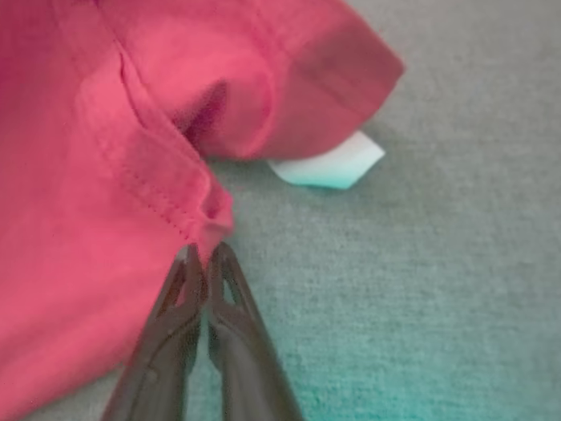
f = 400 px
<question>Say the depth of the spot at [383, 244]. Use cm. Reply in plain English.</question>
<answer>The camera is 11.8cm from the spot at [383, 244].</answer>
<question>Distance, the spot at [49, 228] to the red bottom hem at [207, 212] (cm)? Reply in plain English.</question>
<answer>4.9cm or so.</answer>
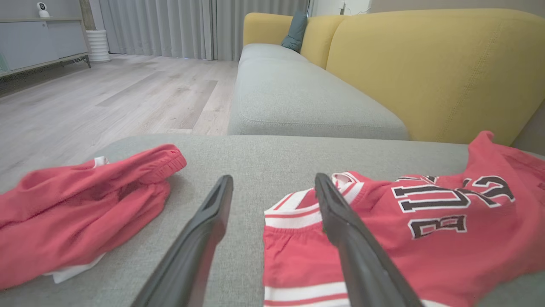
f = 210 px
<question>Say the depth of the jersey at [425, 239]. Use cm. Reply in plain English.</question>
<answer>The camera is 19.2cm from the jersey at [425, 239].</answer>
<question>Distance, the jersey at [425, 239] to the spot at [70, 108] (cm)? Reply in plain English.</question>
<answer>192.8cm or so.</answer>
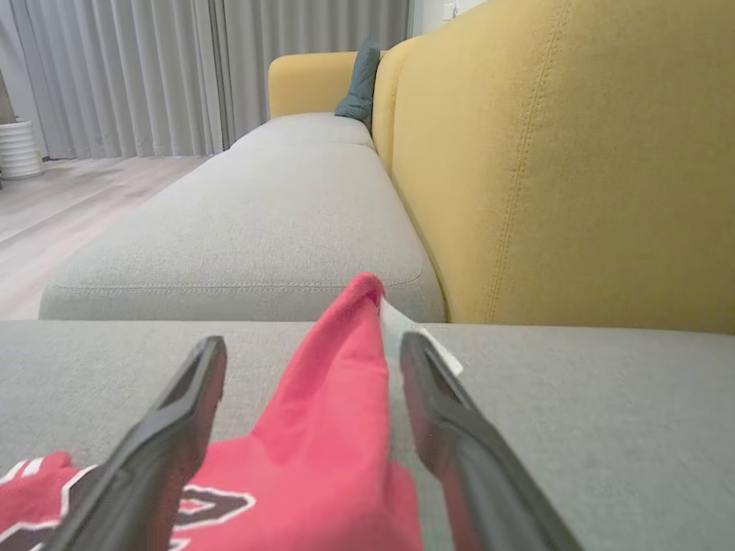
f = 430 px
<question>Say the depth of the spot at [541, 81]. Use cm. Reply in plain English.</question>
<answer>The camera is 43.1cm from the spot at [541, 81].</answer>
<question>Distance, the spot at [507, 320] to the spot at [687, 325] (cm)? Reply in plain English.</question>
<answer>18.9cm or so.</answer>
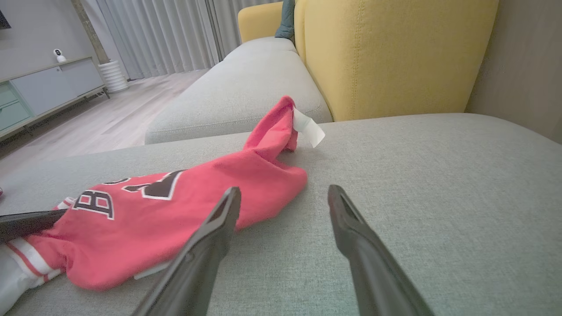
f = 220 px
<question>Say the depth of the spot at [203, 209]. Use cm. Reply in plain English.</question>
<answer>The camera is 20.7cm from the spot at [203, 209].</answer>
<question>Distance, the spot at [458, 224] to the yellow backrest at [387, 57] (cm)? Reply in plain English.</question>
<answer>38.8cm or so.</answer>
